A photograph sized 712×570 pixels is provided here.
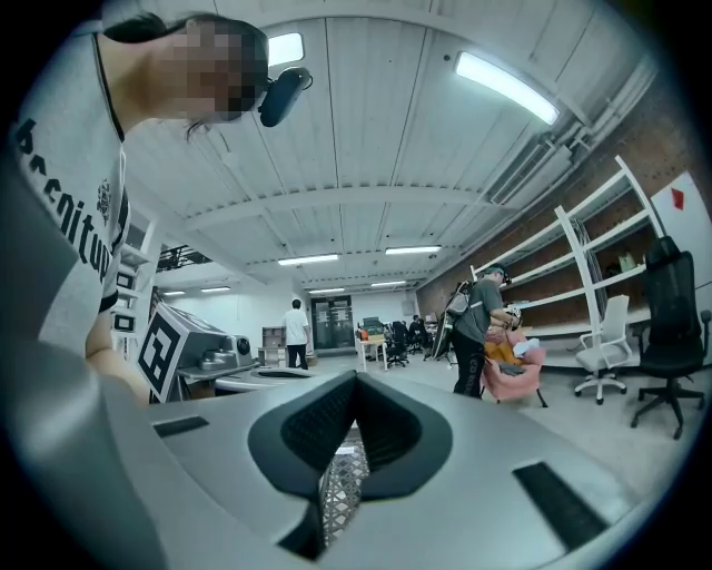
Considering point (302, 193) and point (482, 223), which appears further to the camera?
point (482, 223)

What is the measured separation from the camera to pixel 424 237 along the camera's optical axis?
318.9 cm

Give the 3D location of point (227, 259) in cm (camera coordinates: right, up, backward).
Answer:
(-251.9, 43.6, -275.5)

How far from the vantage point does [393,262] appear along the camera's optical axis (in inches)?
165.92

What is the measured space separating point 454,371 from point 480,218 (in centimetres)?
272.9

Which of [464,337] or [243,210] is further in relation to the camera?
[243,210]

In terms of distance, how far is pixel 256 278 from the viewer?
3.819m

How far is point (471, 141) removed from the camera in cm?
125.5

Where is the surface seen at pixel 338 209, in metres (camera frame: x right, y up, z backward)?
(-0.266, 1.018, -2.232)

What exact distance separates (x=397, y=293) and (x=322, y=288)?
229.4 cm

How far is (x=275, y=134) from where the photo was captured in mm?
1099

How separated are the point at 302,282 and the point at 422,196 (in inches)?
151.42

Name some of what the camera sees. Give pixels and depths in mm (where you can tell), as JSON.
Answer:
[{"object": "mesh table", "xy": [343, 485]}, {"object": "person", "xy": [475, 328], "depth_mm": 1108}]

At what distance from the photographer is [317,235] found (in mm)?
2777

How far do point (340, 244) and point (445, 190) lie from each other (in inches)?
78.63

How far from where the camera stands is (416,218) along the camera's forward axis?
258.5cm

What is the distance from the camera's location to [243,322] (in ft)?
12.749

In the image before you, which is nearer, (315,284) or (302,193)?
(302,193)
